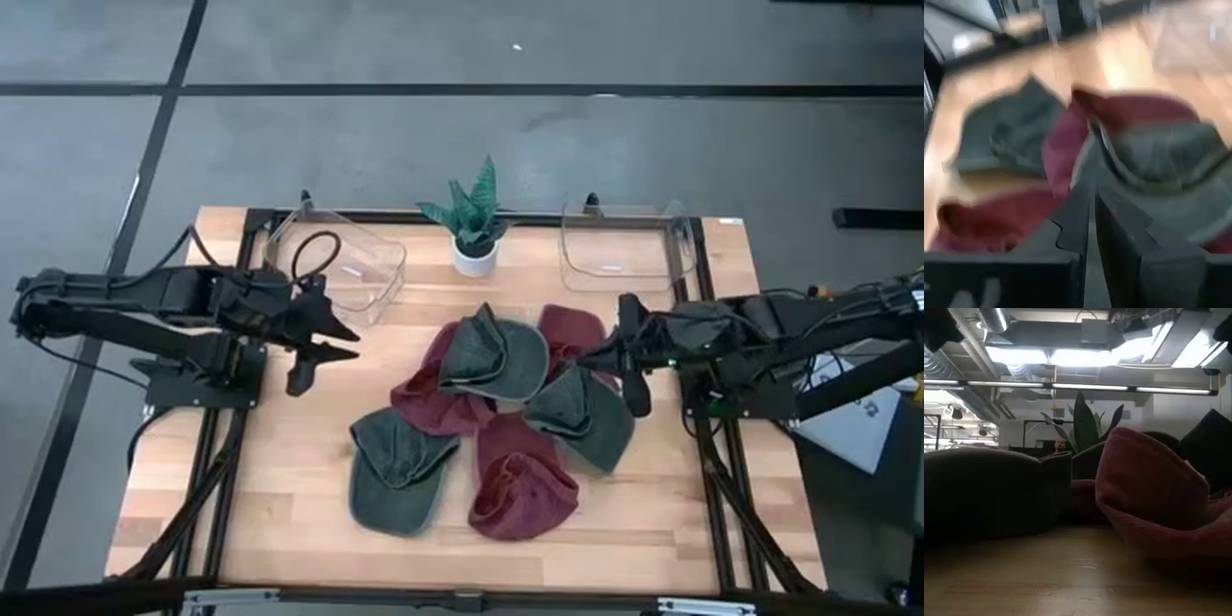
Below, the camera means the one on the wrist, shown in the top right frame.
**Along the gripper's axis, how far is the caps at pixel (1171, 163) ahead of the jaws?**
189 mm

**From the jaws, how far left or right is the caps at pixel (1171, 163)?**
104 mm right

